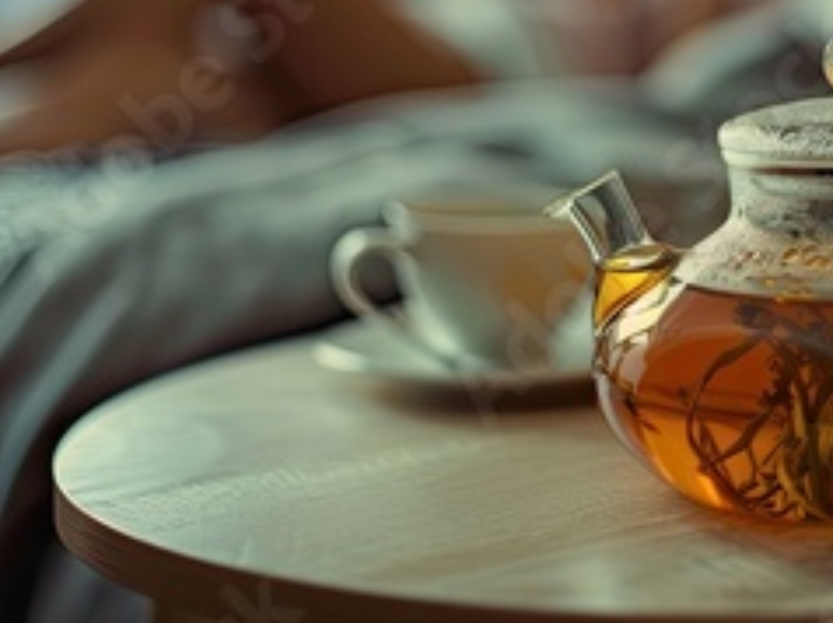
The white ceramic cup at pixel (470,274) appears at a camera distance of 133 cm.
Looking through the camera, the surface at (306,68) is about 258 cm away.
Along the camera's viewing axis, the surface at (155,96) is 238 cm out.
The estimated depth of the surface at (544,330) from the camera is 135 cm.
From the lens, the surface at (792,201) is about 108 cm away.
